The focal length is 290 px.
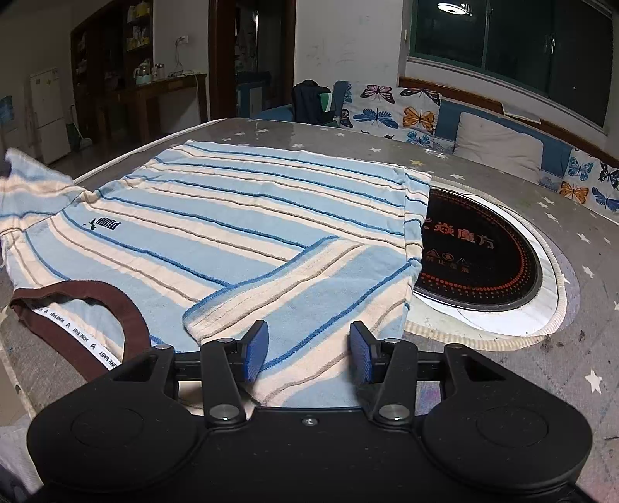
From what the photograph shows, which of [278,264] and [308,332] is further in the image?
[278,264]

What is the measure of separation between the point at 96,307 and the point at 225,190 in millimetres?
206

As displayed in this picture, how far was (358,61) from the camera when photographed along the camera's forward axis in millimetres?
1686

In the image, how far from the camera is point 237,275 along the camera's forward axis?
22.1 centimetres

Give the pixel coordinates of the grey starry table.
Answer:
[588,348]

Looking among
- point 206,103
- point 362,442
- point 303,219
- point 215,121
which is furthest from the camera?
point 206,103

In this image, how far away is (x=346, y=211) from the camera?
12.20 inches

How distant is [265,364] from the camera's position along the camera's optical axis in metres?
0.156

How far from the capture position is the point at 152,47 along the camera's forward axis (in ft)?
6.922

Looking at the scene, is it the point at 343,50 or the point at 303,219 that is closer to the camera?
the point at 303,219

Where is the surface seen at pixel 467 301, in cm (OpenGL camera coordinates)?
(13.3, -3.7, -21.9)

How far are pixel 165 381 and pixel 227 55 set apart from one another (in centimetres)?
291.9

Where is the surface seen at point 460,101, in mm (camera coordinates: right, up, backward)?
(1005, 1059, -1547)

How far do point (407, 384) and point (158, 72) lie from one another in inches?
119.27

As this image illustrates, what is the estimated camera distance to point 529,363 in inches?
6.53

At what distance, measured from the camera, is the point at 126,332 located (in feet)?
0.545

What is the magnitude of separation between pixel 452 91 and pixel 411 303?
207.0 centimetres

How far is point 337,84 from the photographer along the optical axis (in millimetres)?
1667
